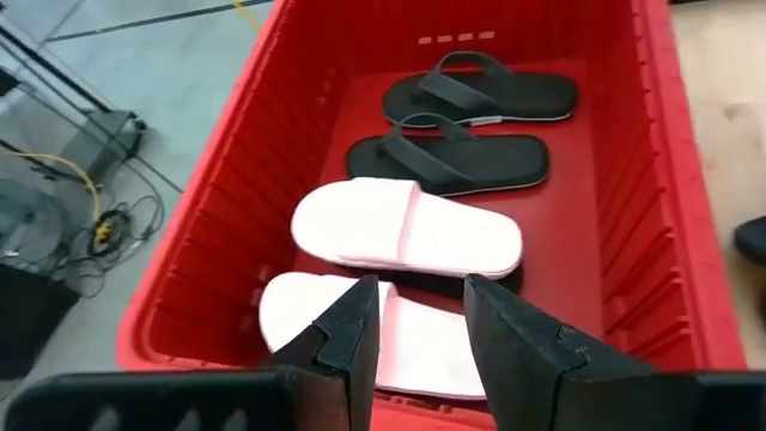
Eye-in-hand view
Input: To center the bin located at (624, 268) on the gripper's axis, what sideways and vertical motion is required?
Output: right 21.0 cm / down 11.0 cm
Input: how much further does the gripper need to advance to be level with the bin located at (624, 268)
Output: 22.4 cm
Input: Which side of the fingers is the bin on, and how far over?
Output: right 21.0 cm
